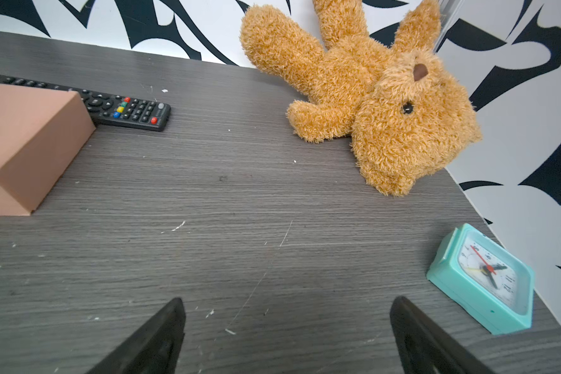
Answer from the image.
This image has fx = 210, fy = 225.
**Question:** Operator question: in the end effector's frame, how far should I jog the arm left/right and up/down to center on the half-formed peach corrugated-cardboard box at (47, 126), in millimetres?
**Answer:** Left by 199 millimetres / up by 50 millimetres

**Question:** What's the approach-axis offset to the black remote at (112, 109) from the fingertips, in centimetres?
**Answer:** 19.0 centimetres

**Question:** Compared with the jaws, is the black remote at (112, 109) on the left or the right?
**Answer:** Left

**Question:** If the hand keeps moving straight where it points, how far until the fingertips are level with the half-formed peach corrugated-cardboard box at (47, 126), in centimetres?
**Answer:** 11.9 centimetres

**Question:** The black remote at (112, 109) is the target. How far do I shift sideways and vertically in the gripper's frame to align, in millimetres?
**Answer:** Left by 196 millimetres / up by 52 millimetres

